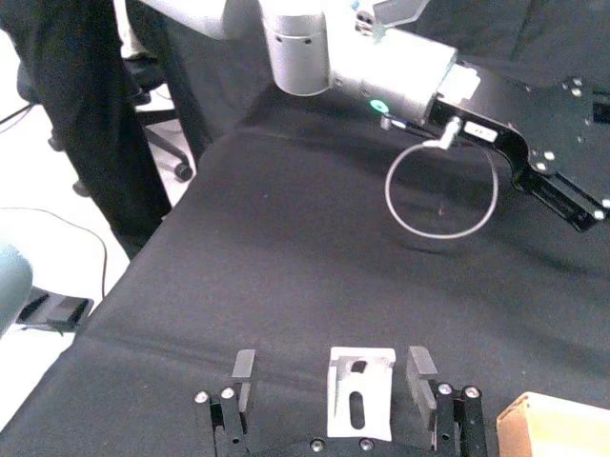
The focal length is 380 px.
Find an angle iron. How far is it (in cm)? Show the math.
Position in the image: (360, 385)
Endpoints: (327, 391), (391, 394)
Size in the image = √((391 - 327)² + (394 - 391)²) = 64 px
Actual size ≈ 3.7 cm
Distance from the camera = focal length × actual size / size in the image = 380 × 3.7 / 64 = 22.0 cm
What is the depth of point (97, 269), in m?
1.161
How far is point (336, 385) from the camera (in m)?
0.215
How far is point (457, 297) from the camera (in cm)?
28.2
